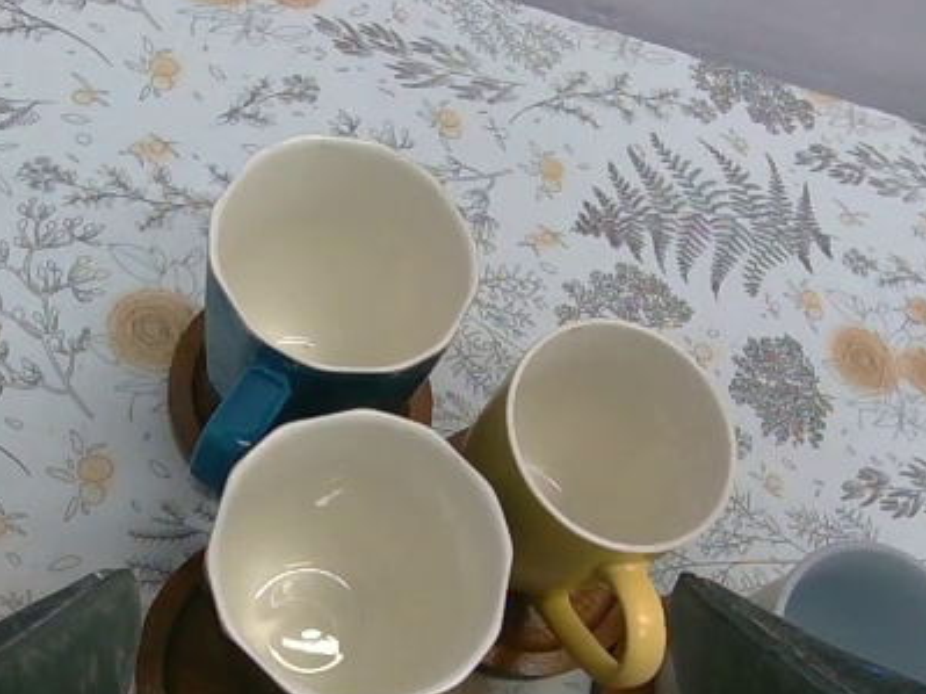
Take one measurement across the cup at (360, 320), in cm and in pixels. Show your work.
Physical size: about 7.5 cm
Edges: (205, 308), (455, 328)
Size in pixels = sqrt((455 - 205)^2 + (328 - 308)^2) = 251 px
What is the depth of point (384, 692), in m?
0.241
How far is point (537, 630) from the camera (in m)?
0.367
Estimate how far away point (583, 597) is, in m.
0.375
